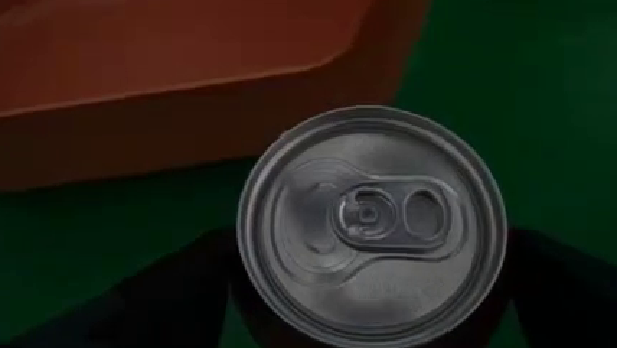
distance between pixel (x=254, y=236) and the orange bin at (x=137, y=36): 0.232 meters.
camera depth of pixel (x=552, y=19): 0.284 meters.
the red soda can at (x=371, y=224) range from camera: 0.098 meters.
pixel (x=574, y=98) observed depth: 0.252 meters.
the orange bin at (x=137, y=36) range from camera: 0.287 meters.
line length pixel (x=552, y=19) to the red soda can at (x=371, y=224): 0.253 meters.
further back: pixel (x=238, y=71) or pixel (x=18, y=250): Pixel (x=238, y=71).
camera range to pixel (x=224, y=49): 0.278 meters.
